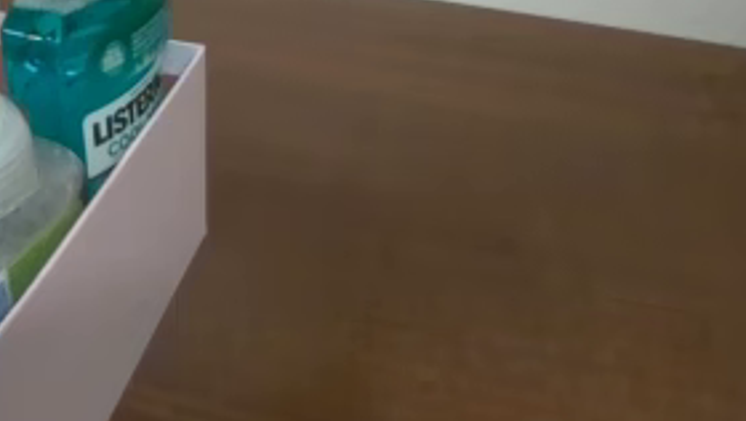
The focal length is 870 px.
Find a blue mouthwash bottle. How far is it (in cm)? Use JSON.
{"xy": [86, 30], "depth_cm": 26.5}
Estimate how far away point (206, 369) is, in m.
0.315
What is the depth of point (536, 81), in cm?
52.9
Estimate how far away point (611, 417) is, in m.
0.309
